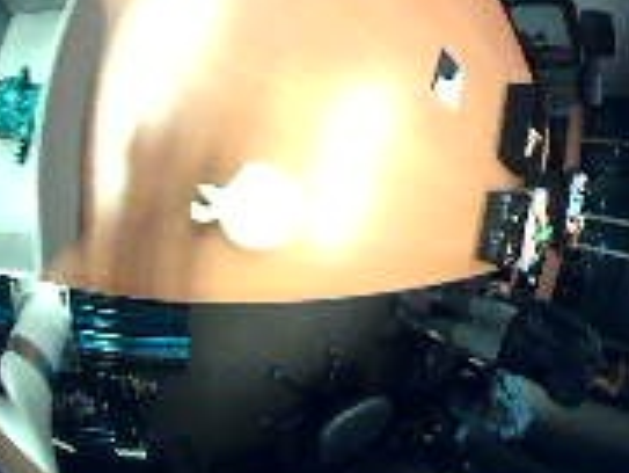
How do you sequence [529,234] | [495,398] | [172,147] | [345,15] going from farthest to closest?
1. [495,398]
2. [529,234]
3. [345,15]
4. [172,147]

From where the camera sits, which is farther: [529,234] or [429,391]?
[429,391]

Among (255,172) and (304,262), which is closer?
(255,172)

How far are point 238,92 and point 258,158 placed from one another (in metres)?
0.119

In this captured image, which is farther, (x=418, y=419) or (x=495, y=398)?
(x=418, y=419)

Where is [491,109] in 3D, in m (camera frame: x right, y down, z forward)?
(0.739, -0.546, 0.852)

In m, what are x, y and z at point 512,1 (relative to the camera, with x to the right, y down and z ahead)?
(1.059, -1.377, 0.818)

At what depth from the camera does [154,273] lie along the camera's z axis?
1.373 ft

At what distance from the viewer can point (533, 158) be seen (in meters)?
1.037

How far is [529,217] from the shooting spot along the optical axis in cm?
101.9

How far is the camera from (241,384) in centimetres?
143.8

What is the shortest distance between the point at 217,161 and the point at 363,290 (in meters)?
0.471

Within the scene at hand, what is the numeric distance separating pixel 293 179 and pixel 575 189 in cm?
163.1

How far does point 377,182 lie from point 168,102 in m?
0.472

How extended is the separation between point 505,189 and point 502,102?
473mm

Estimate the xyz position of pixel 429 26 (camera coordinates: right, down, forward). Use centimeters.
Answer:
(29.9, -61.6, 55.4)

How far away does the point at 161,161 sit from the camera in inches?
14.93

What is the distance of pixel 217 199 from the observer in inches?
15.83

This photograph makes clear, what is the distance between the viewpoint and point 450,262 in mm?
923

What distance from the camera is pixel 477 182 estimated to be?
3.002ft

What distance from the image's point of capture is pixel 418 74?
1.931 feet

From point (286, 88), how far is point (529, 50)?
119.07 inches

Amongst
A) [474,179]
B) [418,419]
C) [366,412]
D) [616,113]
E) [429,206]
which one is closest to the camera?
[429,206]
